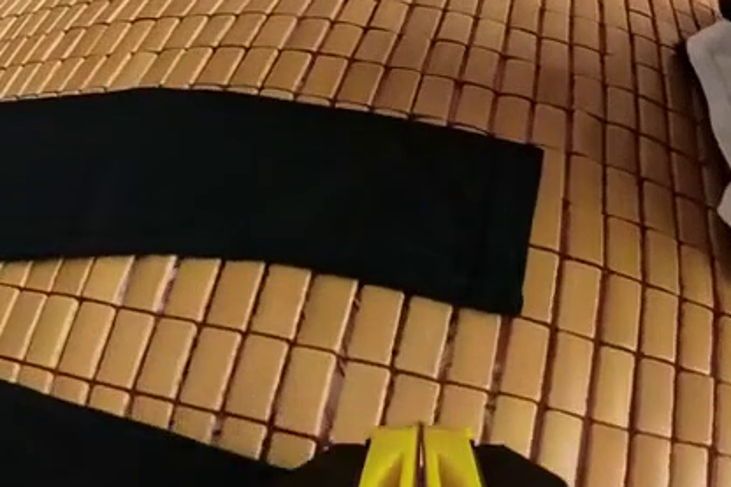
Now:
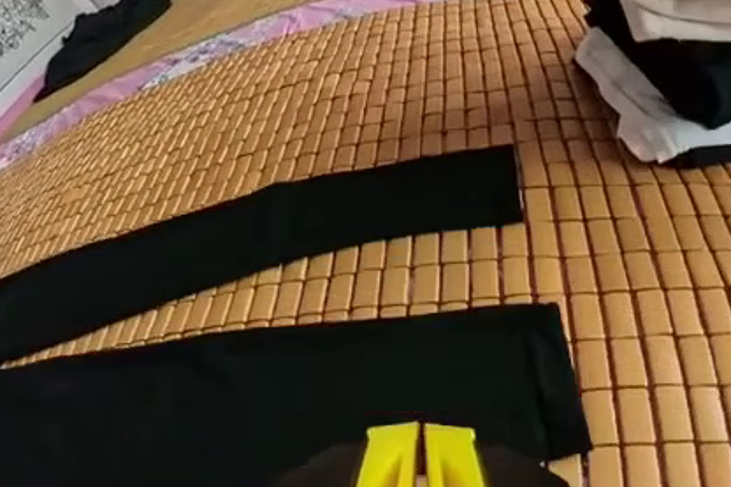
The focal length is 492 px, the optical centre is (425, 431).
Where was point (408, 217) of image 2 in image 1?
[362, 240]
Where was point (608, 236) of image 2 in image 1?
[661, 400]
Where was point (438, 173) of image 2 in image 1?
[430, 163]
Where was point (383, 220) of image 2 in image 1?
[313, 233]
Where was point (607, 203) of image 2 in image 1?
[676, 331]
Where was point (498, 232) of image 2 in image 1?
[502, 334]
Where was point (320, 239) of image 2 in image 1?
[197, 235]
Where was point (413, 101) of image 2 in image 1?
[427, 8]
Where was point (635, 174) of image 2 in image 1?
[724, 293]
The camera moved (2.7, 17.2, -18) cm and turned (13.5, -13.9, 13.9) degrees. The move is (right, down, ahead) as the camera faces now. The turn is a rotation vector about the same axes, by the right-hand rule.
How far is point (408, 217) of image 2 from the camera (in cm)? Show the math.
Match in image 1: (362, 240)
Lens distortion: too large to triangulate
Depth by eye: about 45.6 cm
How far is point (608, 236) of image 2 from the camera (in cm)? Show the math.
Match in image 1: (661, 400)
Lens distortion: too large to triangulate
Depth by eye: about 40.0 cm
